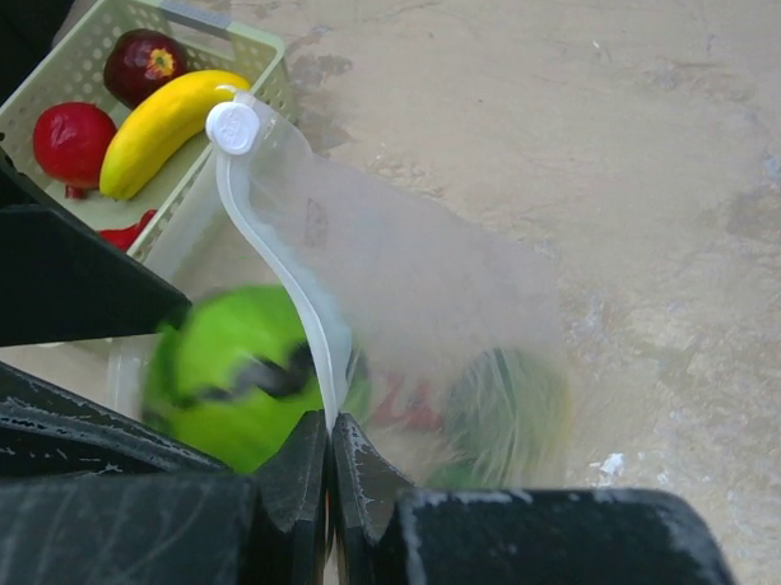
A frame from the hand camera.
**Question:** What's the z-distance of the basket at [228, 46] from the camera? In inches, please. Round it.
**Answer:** 18

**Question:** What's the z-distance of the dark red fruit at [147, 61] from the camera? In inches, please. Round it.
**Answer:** 19

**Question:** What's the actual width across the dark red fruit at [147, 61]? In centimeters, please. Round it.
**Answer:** 8

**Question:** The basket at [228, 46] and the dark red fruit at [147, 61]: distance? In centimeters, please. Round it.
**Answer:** 7

